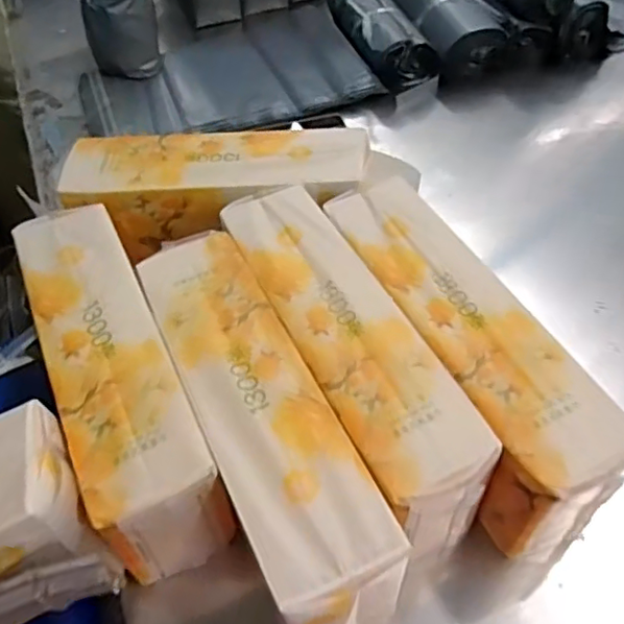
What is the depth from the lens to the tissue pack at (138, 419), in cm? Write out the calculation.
Edges: (46, 216), (181, 571)
Real span parallel to the image plane ~ 32.3 cm
Span in pixels = sqrt((181 - 46)**2 + (571 - 216)**2) = 380 px
Focal length ~ 630 px
Distance = focal length * real span / span in pixels = 630 * 32.3 / 380 = 53.5 cm
